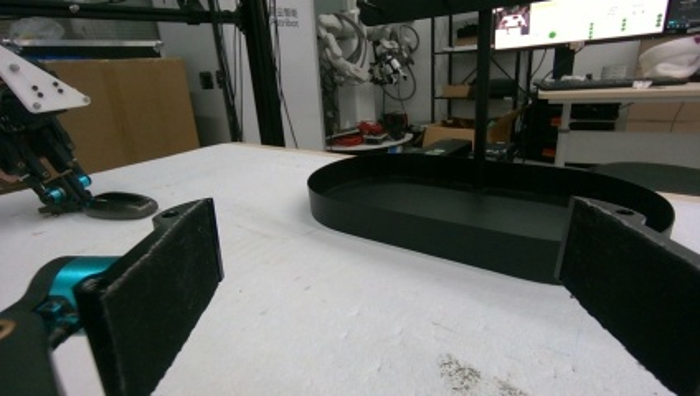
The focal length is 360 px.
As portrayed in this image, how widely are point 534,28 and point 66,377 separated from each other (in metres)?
1.822

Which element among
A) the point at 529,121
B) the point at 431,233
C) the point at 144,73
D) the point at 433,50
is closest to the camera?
the point at 431,233

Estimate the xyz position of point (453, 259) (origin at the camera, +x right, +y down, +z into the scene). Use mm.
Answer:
(72, 43, 249)

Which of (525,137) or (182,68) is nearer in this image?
(182,68)

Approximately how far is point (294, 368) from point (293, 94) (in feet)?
9.027

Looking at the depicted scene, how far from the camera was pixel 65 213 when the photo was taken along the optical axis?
40.7 centimetres

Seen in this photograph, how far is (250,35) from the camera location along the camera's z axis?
4.771 feet

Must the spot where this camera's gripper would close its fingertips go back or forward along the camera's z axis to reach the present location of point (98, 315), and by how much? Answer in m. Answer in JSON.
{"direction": "back", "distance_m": 0.059}

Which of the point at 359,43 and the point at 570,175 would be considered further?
the point at 359,43

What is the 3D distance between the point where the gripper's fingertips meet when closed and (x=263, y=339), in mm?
117

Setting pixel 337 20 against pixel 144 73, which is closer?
pixel 144 73

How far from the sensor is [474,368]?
161 millimetres

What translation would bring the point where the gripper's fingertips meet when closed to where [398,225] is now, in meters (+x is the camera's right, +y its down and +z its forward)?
(0.028, 0.014, 0.156)

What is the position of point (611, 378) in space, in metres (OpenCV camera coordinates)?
(0.111, 0.076, 0.150)

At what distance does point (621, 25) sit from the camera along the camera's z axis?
1.377 metres

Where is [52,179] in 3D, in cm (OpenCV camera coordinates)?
(-32.8, -2.0, 39.3)

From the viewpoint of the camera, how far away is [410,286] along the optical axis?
0.225 metres

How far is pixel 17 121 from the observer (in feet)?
1.180

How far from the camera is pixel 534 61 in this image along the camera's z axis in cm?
284.0

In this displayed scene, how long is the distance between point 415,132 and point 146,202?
346.7 cm

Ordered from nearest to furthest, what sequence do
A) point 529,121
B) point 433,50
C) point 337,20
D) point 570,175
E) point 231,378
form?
point 231,378, point 570,175, point 529,121, point 337,20, point 433,50

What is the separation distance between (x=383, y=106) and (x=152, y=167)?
356.7 cm

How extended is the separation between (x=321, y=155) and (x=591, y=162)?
1.593 m

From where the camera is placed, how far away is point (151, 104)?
6.479ft

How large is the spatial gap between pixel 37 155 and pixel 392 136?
3.316m

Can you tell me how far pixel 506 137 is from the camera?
2.622 metres

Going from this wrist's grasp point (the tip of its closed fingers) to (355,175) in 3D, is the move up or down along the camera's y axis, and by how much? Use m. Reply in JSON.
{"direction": "up", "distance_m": 0.033}
